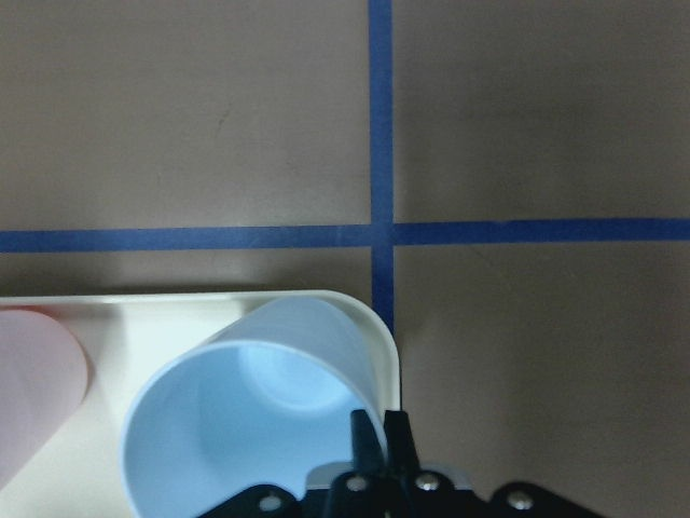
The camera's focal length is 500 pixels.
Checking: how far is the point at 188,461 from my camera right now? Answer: About 16.0 centimeters
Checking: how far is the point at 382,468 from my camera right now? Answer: About 12.4 centimeters
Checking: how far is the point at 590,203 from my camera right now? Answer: About 21.9 centimeters
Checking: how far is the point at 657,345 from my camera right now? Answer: About 22.6 centimeters
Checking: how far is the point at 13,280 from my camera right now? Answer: About 23.1 centimeters
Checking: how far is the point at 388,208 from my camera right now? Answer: About 22.2 centimeters
